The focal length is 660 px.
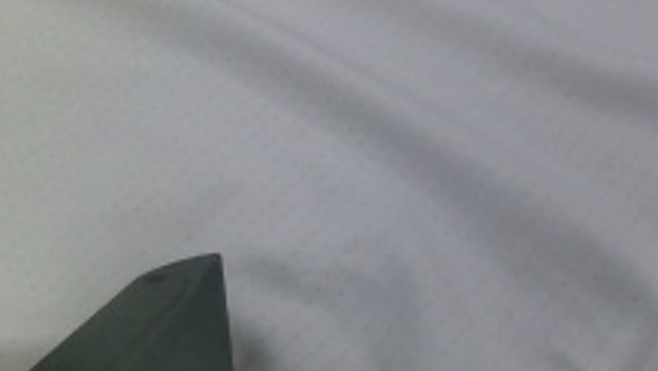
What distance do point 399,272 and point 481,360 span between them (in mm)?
18

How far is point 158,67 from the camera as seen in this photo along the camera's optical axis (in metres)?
0.14

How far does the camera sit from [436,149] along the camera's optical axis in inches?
4.48

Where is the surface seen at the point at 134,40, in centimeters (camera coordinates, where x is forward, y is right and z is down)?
(14.2, -3.8, -2.8)

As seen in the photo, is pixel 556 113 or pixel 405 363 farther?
pixel 556 113

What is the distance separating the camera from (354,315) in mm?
97

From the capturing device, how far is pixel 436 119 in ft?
0.40

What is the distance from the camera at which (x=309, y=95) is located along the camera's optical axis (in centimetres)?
12.7

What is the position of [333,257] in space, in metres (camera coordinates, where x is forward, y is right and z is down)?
(0.101, 0.001, 0.011)

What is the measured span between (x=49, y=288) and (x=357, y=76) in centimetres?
6.4

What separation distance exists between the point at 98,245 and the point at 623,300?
8.3 centimetres

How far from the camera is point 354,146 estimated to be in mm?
119

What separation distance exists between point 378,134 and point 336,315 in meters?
0.04

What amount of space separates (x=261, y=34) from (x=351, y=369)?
0.07m

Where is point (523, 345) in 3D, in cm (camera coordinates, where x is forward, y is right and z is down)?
(9.3, 2.9, 2.4)

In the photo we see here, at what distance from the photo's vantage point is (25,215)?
117 mm

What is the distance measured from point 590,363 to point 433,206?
0.04 metres

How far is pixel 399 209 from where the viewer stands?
109mm

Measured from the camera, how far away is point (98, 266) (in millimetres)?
108

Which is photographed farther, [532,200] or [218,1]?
[218,1]

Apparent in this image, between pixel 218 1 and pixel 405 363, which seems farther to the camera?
pixel 218 1
